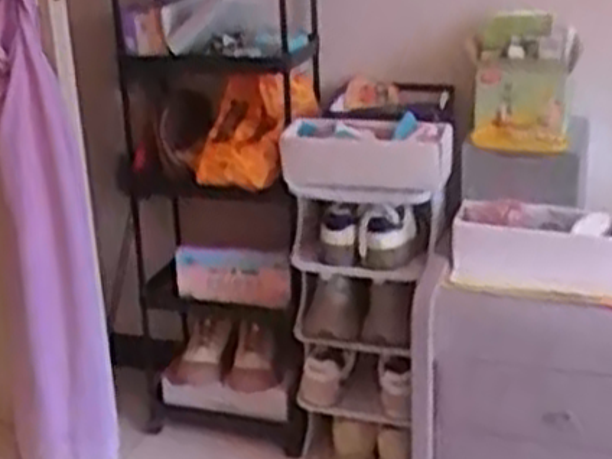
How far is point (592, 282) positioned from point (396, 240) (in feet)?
1.016

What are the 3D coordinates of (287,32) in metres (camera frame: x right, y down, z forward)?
(-0.029, -0.324, 1.774)

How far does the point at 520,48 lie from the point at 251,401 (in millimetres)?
800

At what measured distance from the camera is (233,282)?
6.540 feet

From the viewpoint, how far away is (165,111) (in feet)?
6.041

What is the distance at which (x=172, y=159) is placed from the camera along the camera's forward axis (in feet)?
6.201

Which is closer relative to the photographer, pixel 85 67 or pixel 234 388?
pixel 85 67

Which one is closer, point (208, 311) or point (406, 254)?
point (406, 254)

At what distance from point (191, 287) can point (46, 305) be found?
0.305m

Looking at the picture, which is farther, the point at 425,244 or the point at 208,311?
the point at 208,311

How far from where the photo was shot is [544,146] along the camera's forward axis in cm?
176.7

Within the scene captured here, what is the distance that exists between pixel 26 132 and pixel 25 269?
0.791 feet

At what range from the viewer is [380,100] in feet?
6.298

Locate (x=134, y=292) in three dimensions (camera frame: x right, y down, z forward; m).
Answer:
(-0.330, 0.122, 2.076)

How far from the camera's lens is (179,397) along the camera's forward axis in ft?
6.715

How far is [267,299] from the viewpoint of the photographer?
1.958m

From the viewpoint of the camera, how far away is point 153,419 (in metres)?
2.155

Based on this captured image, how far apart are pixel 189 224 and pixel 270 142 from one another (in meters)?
0.293

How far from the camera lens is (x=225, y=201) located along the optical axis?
192.2 cm

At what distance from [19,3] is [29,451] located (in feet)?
2.651

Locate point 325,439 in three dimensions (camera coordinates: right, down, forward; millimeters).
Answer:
(34, 376, 1964)
